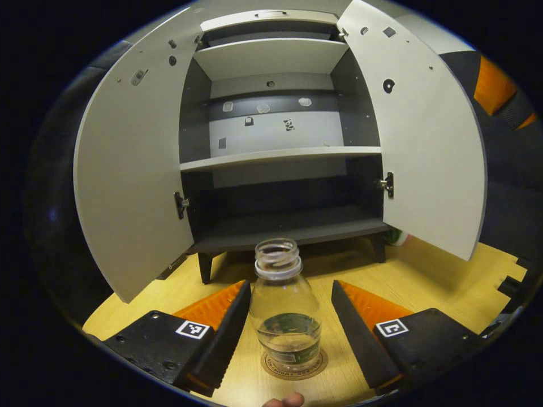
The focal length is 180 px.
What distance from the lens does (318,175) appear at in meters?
0.596

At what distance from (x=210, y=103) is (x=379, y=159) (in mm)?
620

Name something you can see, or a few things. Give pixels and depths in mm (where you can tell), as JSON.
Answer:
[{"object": "coaster", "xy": [295, 375]}, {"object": "bottle", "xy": [286, 316], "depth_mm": 101}, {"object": "wooden desk", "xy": [438, 282]}]

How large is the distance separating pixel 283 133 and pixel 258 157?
32.8 centimetres

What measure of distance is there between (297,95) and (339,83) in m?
0.170

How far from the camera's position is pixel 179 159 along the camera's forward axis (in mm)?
344

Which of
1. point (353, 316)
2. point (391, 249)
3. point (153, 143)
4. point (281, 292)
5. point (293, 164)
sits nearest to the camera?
point (353, 316)

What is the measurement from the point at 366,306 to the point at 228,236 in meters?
0.378

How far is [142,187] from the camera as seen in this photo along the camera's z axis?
221mm

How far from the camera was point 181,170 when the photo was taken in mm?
350

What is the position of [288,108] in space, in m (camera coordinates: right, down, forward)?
(0.055, -0.396, 0.580)

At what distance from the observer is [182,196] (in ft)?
1.169

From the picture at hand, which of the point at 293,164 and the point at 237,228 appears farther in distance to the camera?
the point at 293,164

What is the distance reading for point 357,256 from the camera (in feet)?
1.448

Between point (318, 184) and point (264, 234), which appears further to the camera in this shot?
point (318, 184)

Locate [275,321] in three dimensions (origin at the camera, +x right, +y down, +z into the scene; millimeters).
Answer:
(1, 94, 102)

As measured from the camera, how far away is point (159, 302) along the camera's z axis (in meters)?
0.319

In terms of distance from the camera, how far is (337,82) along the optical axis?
19.84 inches
